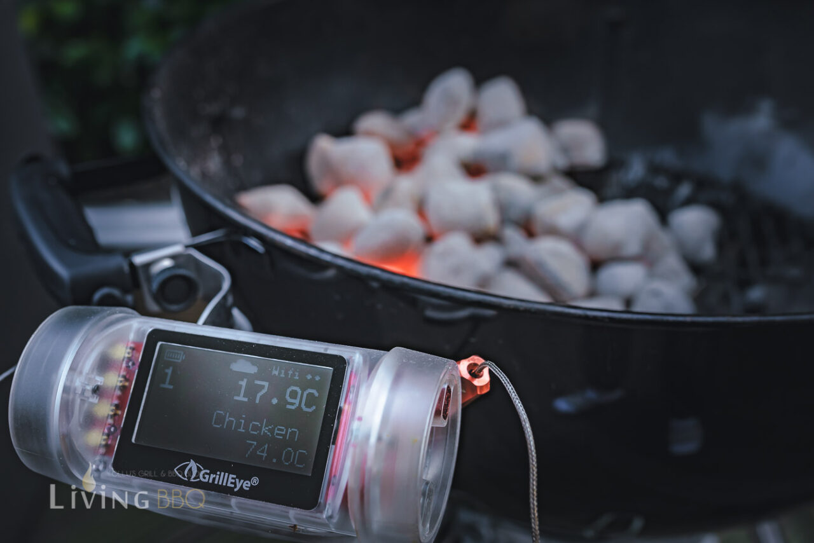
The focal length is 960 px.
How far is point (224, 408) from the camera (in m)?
0.31
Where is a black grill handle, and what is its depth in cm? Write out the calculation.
Pixel: (66, 238)
Endpoints: (20, 163), (105, 304)
Span in the image = √((105 - 20)² + (304 - 163)²) = 165 px
Real span ≈ 7.3 cm
Distance = focal length × real span / span in the image = 960 × 7.3 / 165 = 42.5 cm
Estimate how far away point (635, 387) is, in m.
0.39
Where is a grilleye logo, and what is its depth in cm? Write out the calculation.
Pixel: (212, 478)
Endpoints: (175, 468), (255, 484)
Span in the image = √((255 - 175)² + (484 - 468)²) = 82 px
Real span ≈ 2.6 cm
Distance = focal length × real span / span in the image = 960 × 2.6 / 82 = 30.4 cm
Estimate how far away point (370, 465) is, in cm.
28.6
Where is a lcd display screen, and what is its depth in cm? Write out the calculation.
Pixel: (234, 407)
Endpoints: (144, 395), (322, 418)
Span in the image = √((322 - 144)² + (418 - 395)²) = 179 px
Real span ≈ 5.8 cm
Distance = focal length × real span / span in the image = 960 × 5.8 / 179 = 31.1 cm
